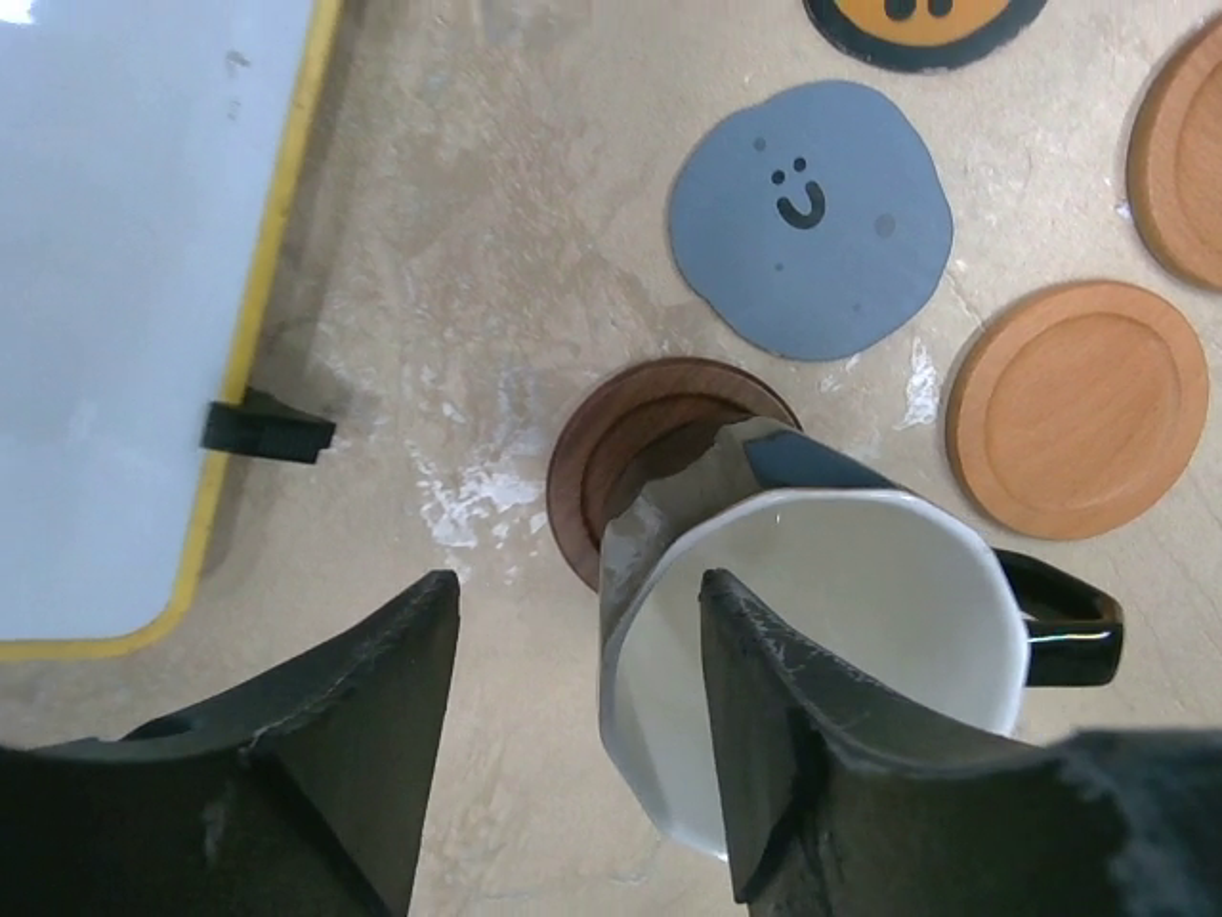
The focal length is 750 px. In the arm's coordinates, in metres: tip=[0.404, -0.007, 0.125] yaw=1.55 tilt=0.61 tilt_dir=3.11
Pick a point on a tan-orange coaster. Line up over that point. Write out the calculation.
Tan-orange coaster: at (1079, 400)
Going straight down, the gripper lands at: (588, 475)
Gap right in the image ≈ 0.167 m
Gap up in the image ≈ 0.025 m
Image right, in the arm's axes = (cos(yaw), sin(yaw)) = (cos(1.55), sin(1.55)) = (0.021, 1.000)
Image up, in the arm's axes = (-sin(yaw), cos(yaw)) = (-1.000, 0.021)
Move = gap right * image right + gap up * image up = 0.167 * (0.021, 1.000) + 0.025 * (-1.000, 0.021) = (-0.021, 0.168) m
New position = tip + move = (0.404, -0.007) + (-0.021, 0.168) = (0.383, 0.161) m
Distance to move = sqrt((-0.021)^2 + 0.168^2) = 0.169 m
Already lined up (within 0.02 m)? 0.169 >= 0.02, so no
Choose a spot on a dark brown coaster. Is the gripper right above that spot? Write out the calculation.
Dark brown coaster: at (655, 415)
Going straight down, the gripper lands at: (588, 475)
Gap right in the image ≈ 0.022 m
Gap up in the image ≈ 0.019 m
Image right, in the arm's axes = (cos(yaw), sin(yaw)) = (cos(1.55), sin(1.55)) = (0.021, 1.000)
Image up, in the arm's axes = (-sin(yaw), cos(yaw)) = (-1.000, 0.021)
Move = gap right * image right + gap up * image up = 0.022 * (0.021, 1.000) + 0.019 * (-1.000, 0.021) = (-0.019, 0.022) m
New position = tip + move = (0.404, -0.007) + (-0.019, 0.022) = (0.385, 0.015) m
Distance to move = sqrt((-0.019)^2 + 0.022^2) = 0.029 m
Lined up (within 0.02 m)? 0.029 >= 0.02, so no
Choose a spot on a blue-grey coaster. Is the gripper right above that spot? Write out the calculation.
Blue-grey coaster: at (812, 230)
Going straight down, the gripper lands at: (588, 475)
Gap right in the image ≈ 0.070 m
Gap up in the image ≈ 0.078 m
Image right, in the arm's axes = (cos(yaw), sin(yaw)) = (cos(1.55), sin(1.55)) = (0.021, 1.000)
Image up, in the arm's axes = (-sin(yaw), cos(yaw)) = (-1.000, 0.021)
Move = gap right * image right + gap up * image up = 0.070 * (0.021, 1.000) + 0.078 * (-1.000, 0.021) = (-0.077, 0.072) m
New position = tip + move = (0.404, -0.007) + (-0.077, 0.072) = (0.327, 0.065) m
Distance to move = sqrt((-0.077)^2 + 0.072^2) = 0.105 m
Lined up (within 0.02 m)? 0.105 >= 0.02, so no
